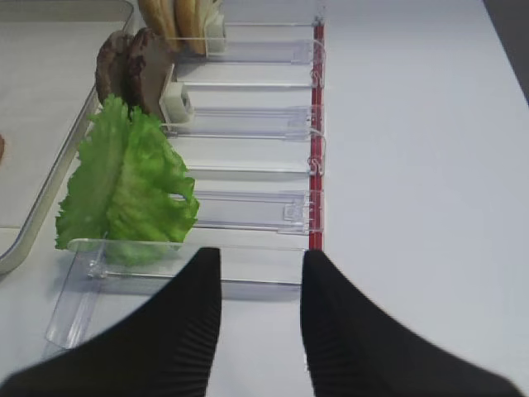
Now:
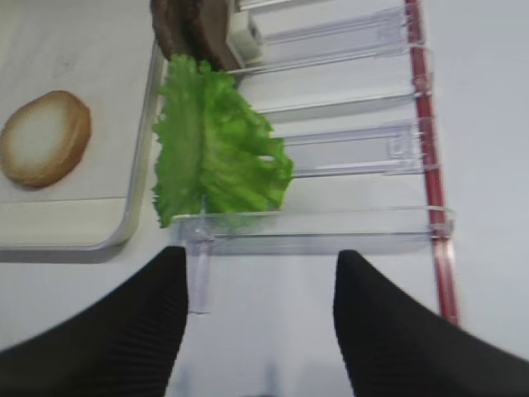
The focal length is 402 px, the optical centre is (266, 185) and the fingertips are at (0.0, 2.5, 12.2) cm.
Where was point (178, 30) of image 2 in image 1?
[117, 81]
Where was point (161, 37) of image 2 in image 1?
[100, 83]
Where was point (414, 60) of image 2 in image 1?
[313, 146]
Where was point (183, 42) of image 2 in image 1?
[120, 92]
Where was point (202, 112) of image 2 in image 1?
[124, 151]
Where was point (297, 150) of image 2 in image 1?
[205, 205]
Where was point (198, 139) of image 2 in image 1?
[115, 173]
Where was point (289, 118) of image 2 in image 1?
[203, 178]
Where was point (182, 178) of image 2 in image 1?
[90, 203]
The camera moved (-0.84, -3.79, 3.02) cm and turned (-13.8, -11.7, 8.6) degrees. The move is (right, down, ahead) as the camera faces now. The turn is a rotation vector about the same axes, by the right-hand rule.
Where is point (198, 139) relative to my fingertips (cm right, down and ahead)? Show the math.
Match in image 1: (115, 173)
Lens distortion: small
With the camera's turn undone = (115, 173) rotated by (13.8, 11.7, -8.6) degrees = (193, 93)
Shift in y = 93 - 139 = -46 px
Pixels from centre = 93 - 185 = -92 px
Depth = (focal length * move down - pixels from centre * move ahead) / shift = (402 * (-3.79) - (-92) * 3.02) / (-46) = (-1523.58 - (-277.84)) / (-46) = -1245.74 / (-46) = 27.1 cm
Right of the camera = (x - centre x) * depth / focal length = (198 - 266) * 27.1 / 402 = -4.6 cm
Down from the camera = (y - centre y) * depth / focal length = (139 - 185) * 27.1 / 402 = -3.1 cm
Offset = (right, down, depth) - fingertips = (-4.6, -3.1, 27.1) - (0.0, 2.5, 12.2) = (-4.6, -5.6, 14.9) cm
Between the fingers? no
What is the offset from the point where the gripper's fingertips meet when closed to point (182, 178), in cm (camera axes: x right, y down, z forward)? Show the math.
Match in image 1: (90, 203)
Lens distortion: small
With the camera's turn undone = (90, 203) rotated by (13.8, 11.7, -8.6) degrees = (177, 126)
Shift in y = 126 - 178 = -52 px
Pixels from centre = 126 - 185 = -59 px
Depth = (focal length * move down - pixels from centre * move ahead) / shift = (402 * (-3.79) - (-59) * 3.02) / (-52) = (-1523.58 - (-178.18)) / (-52) = -1345.4 / (-52) = 25.9 cm
Right of the camera = (x - centre x) * depth / focal length = (182 - 266) * 25.9 / 402 = -5.4 cm
Down from the camera = (y - centre y) * depth / focal length = (178 - 185) * 25.9 / 402 = -0.5 cm
Offset = (right, down, depth) - fingertips = (-5.4, -0.5, 25.9) - (0.0, 2.5, 12.2) = (-5.4, -3.0, 13.7) cm
Between the fingers? no
